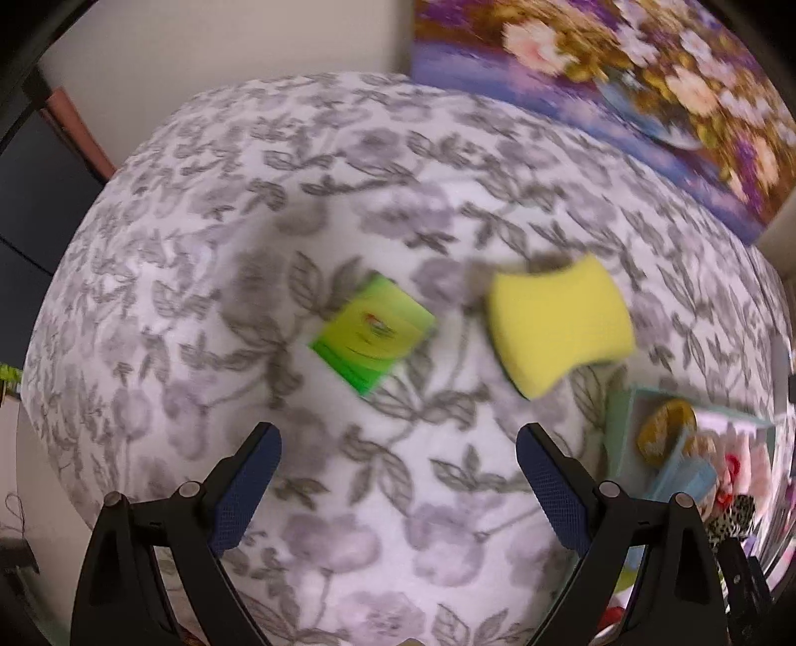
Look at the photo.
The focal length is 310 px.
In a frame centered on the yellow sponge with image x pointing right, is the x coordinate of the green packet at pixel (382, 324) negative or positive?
negative
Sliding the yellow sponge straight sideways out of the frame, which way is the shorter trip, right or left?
right
